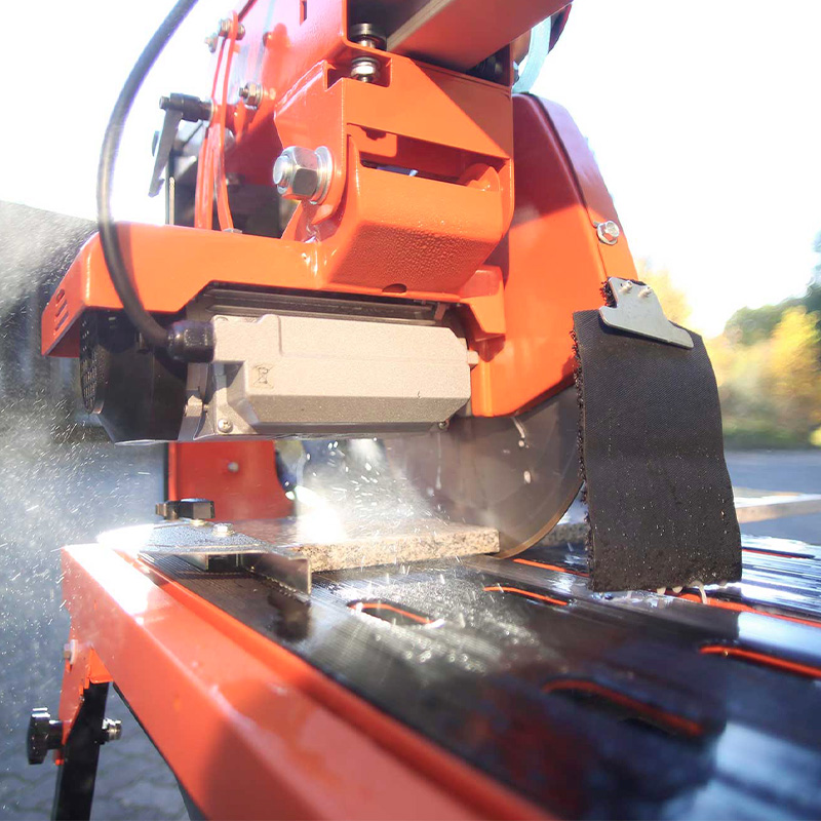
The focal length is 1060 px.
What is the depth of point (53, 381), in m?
1.07
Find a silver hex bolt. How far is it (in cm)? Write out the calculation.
Position in the image: (304, 173)
Opposite edges: (274, 177), (333, 169)
Size in pixels = sqrt((333 - 274)**2 + (177 - 169)**2) = 60 px
Physical size ~ 4.1 cm
Distance = focal length * physical size / size in pixels = 1060 * 4.1 / 60 = 72.4 cm
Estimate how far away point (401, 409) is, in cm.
79.2
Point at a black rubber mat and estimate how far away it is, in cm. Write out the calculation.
Position in the image: (652, 463)
Opposite edges: (596, 311), (676, 584)
Size in pixels = sqrt((676 - 596)**2 + (584 - 311)**2) = 284 px
Physical size ~ 19.3 cm
Distance = focal length * physical size / size in pixels = 1060 * 19.3 / 284 = 72.0 cm
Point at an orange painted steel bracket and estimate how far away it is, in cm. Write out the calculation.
Position in the image: (206, 265)
Opposite edges: (63, 281), (498, 273)
Size in pixels = sqrt((498 - 63)**2 + (281 - 273)**2) = 435 px
Physical size ~ 30.8 cm
Distance = focal length * physical size / size in pixels = 1060 * 30.8 / 435 = 75.1 cm
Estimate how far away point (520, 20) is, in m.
0.70
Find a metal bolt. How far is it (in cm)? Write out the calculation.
Position in the image: (365, 61)
Opposite edges: (365, 23), (366, 82)
Size in pixels = sqrt((366 - 365)**2 + (82 - 23)**2) = 59 px
Physical size ~ 4.1 cm
Distance = focal length * physical size / size in pixels = 1060 * 4.1 / 59 = 73.7 cm
